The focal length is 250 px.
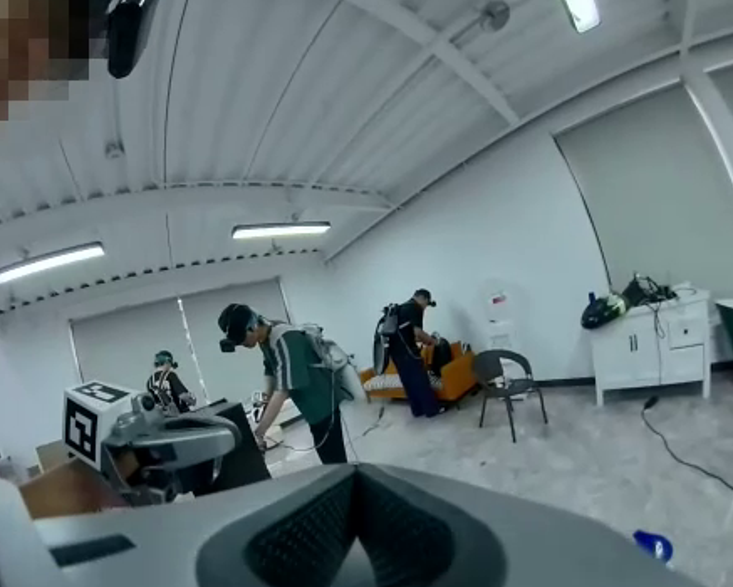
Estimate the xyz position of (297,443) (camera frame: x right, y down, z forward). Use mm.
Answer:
(-895, 1922, 2845)

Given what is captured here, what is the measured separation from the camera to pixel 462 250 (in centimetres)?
294.1

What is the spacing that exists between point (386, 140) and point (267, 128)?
43.63 inches

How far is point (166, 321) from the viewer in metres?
3.237

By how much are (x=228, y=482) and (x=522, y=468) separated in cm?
173.1

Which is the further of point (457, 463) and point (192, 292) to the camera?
point (192, 292)

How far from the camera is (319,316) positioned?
457.1 cm

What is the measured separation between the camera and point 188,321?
3.427 m

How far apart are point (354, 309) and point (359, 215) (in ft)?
5.239

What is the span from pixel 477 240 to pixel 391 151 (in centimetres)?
132.1

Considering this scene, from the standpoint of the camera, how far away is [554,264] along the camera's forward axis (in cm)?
220.8

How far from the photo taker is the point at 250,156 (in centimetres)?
196.2

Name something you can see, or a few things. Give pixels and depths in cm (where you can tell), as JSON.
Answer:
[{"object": "chair", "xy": [507, 386], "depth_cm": 187.2}, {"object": "white cabinet", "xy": [648, 344]}, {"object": "bottle", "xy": [655, 544]}]

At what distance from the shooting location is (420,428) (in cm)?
233.4

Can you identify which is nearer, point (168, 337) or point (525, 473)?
point (525, 473)

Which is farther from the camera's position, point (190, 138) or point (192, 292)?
point (192, 292)

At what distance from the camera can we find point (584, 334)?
6.621 ft

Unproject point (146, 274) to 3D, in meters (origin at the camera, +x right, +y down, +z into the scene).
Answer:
(-3.211, -0.409, 3.069)
